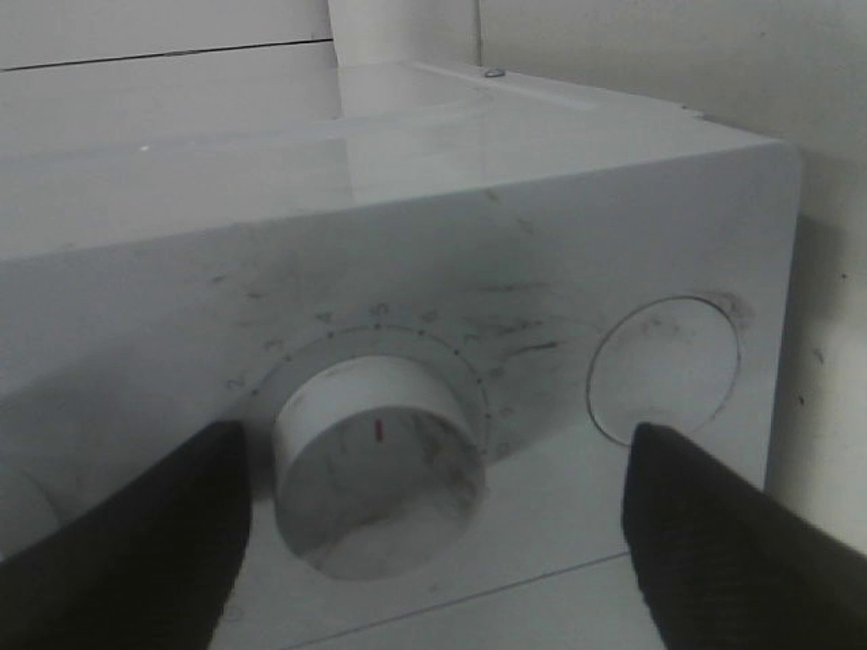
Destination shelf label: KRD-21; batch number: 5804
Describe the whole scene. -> A white, box-like appliance fills most of the view, with a pale wall to its right. Its front has a round knob with a red mark and worn numbers around it, plus a flat circle further right, and the surface is marked with dark smudges. Two dark, blurred gripper fingers come in from the bottom, on either side of the knob.
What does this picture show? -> It shows a close-up of a smudged white appliance panel with a round numbered dial, with two dark gripper fingers reaching in from the bottom.
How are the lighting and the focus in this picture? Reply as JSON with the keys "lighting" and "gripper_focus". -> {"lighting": "dim", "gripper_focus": "blurry"}
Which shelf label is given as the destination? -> KRD-21
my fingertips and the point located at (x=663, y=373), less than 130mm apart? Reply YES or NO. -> YES.
